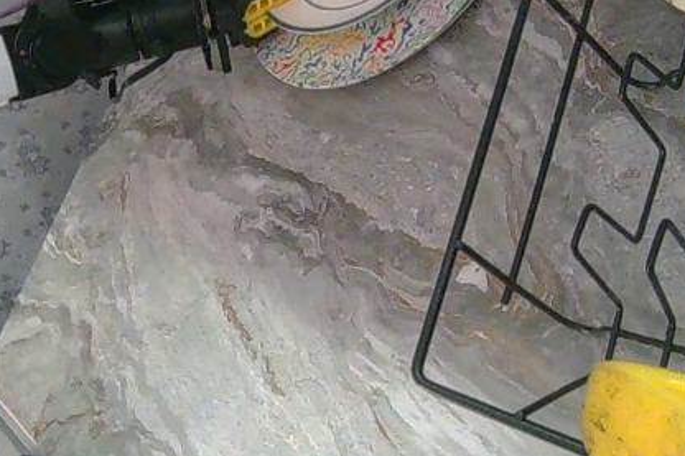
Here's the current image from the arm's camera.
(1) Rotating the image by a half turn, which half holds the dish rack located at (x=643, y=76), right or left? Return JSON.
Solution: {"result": "left"}
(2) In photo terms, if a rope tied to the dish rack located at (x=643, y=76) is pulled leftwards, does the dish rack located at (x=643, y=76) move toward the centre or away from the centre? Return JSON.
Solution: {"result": "toward the centre"}
